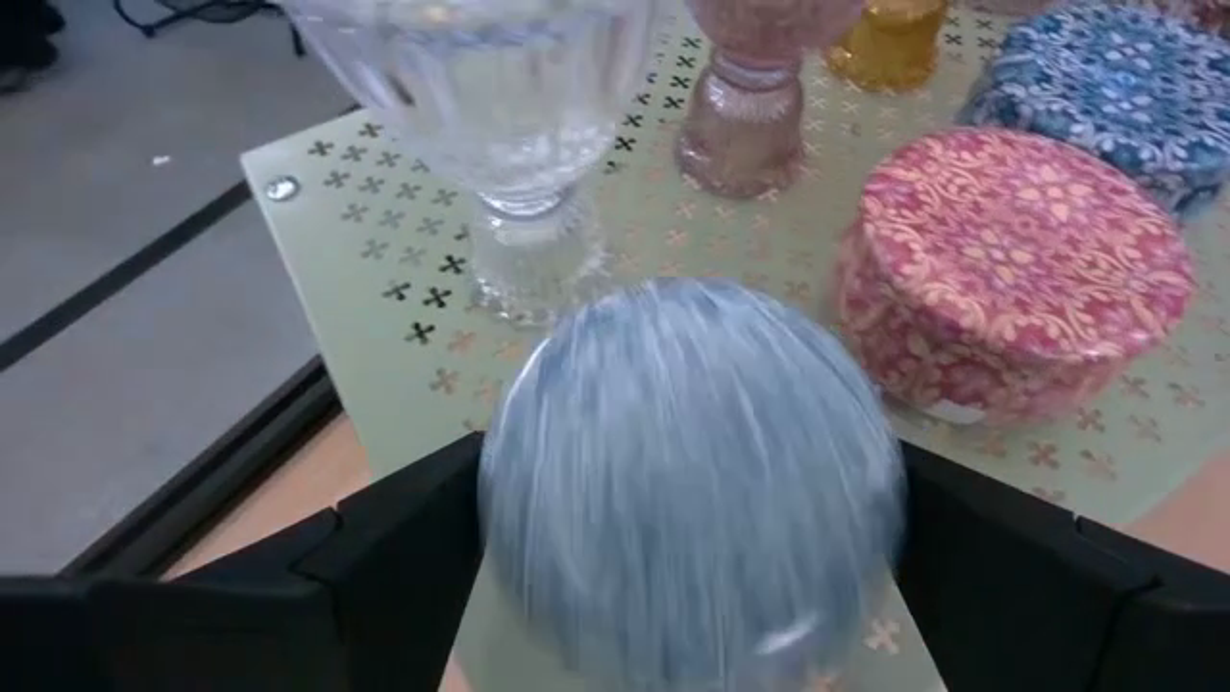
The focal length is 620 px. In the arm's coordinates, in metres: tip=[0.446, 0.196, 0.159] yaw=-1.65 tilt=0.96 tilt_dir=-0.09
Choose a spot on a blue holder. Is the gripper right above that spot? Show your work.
Blue holder: at (694, 510)
Where the gripper would land: (678, 460)
Offset right in the picture ≈ -0.001 m
Offset up in the picture ≈ -0.018 m
Picture right, in the arm's axes = (cos(yaw), sin(yaw)) = (cos(-1.65), sin(-1.65)) = (-0.079, -0.997)
Picture up, in the arm's axes = (-sin(yaw), cos(yaw)) = (0.997, -0.079)
Move = offset right * picture right + offset up * picture up = -0.001 * (-0.079, -0.997) + (-0.018) * (0.997, -0.079) = (-0.018, 0.002) m
Target = tip + move = (0.446, 0.196) + (-0.018, 0.002) = (0.428, 0.198) m
Length of the move = sqrt((-0.018)^2 + 0.002^2) = 0.018 m
Lined up (within 0.02 m)? 0.018 < 0.02, so yes
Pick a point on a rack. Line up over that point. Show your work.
Rack: at (385, 250)
Where the gripper would land: (678, 460)
Offset right in the picture ≈ -0.074 m
Offset up in the picture ≈ 0.071 m
Picture right, in the arm's axes = (cos(yaw), sin(yaw)) = (cos(-1.65), sin(-1.65)) = (-0.079, -0.997)
Picture up, in the arm's axes = (-sin(yaw), cos(yaw)) = (0.997, -0.079)
Move = offset right * picture right + offset up * picture up = -0.074 * (-0.079, -0.997) + 0.071 * (0.997, -0.079) = (0.077, 0.068) m
Target = tip + move = (0.446, 0.196) + (0.077, 0.068) = (0.523, 0.264) m
Length of the move = sqrt(0.077^2 + 0.068^2) = 0.103 m
Already lined up (within 0.02 m)? 0.103 >= 0.02, so no
